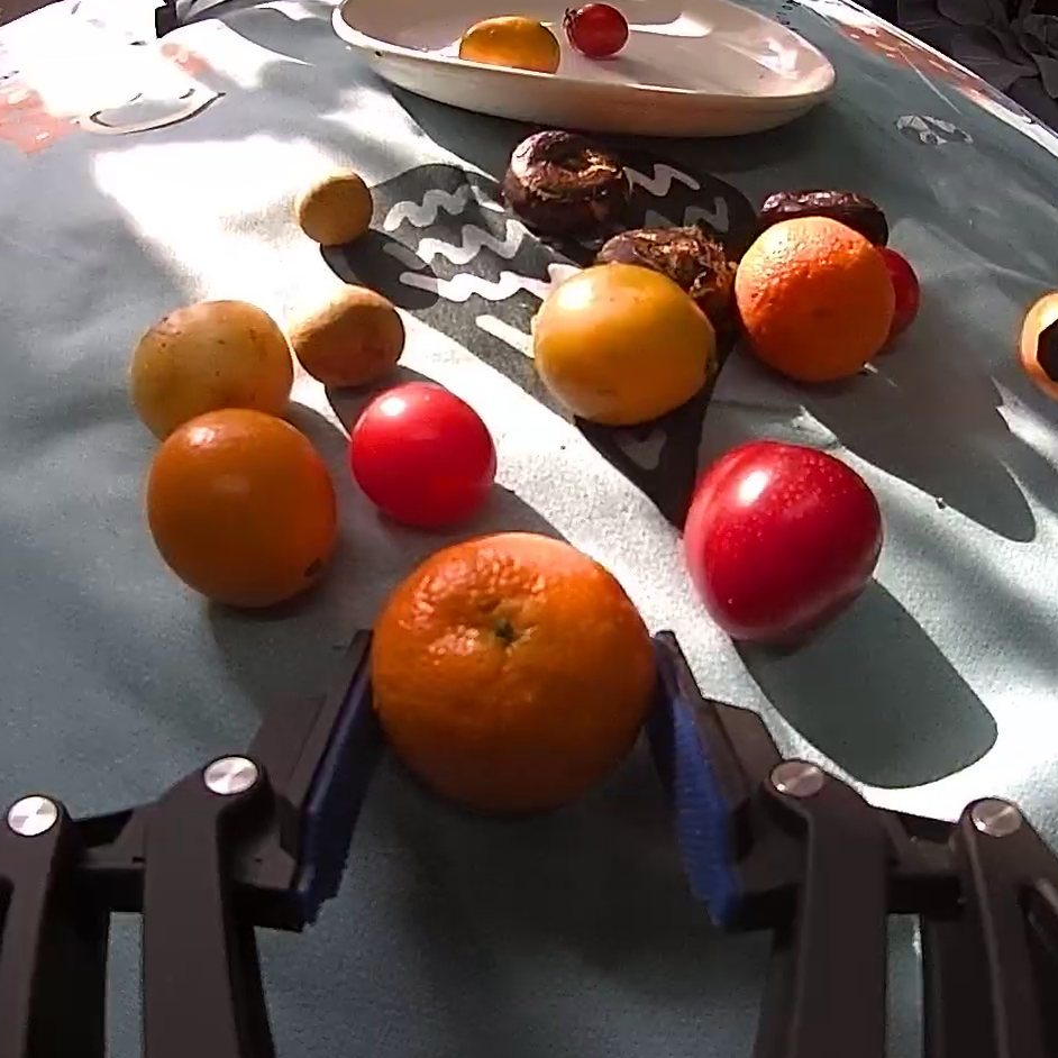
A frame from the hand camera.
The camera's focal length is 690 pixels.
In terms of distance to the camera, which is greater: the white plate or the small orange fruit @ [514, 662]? white plate
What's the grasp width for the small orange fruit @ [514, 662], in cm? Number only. 4.2
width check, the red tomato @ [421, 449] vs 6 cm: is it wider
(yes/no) no
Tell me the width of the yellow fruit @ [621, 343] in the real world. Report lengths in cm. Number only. 3.8
